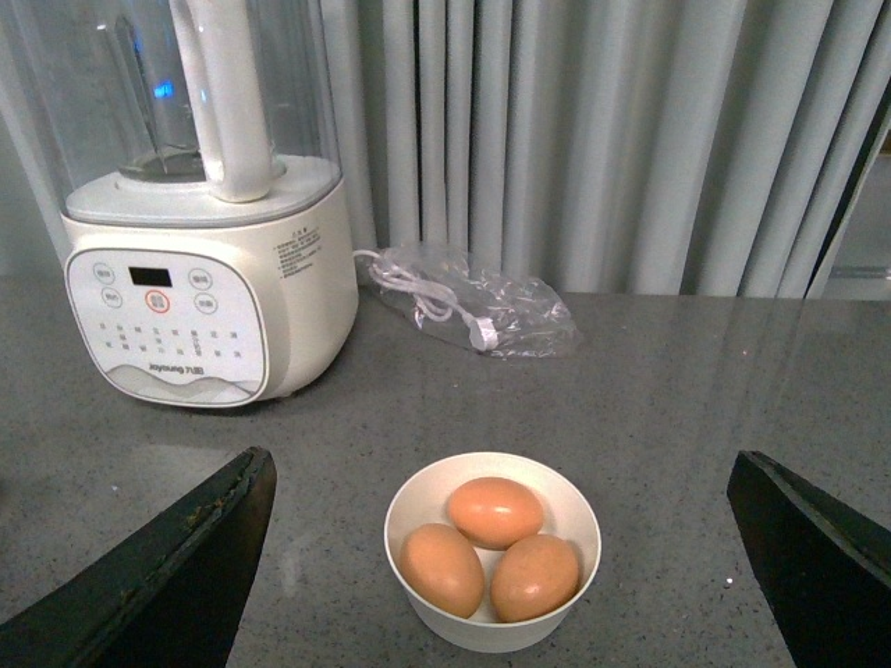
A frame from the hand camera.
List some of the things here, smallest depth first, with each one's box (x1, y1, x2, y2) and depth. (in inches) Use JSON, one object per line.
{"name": "brown egg", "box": [490, 534, 581, 622], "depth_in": 11.1}
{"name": "brown egg", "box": [398, 523, 484, 618], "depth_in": 11.4}
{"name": "brown egg", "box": [447, 477, 544, 550], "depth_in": 12.6}
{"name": "white bowl", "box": [384, 452, 601, 653], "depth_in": 13.3}
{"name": "white soymilk maker", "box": [11, 0, 358, 408], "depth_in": 14.8}
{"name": "white power cord", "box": [354, 250, 498, 352], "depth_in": 23.3}
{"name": "clear plastic bag", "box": [356, 244, 582, 358], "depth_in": 23.4}

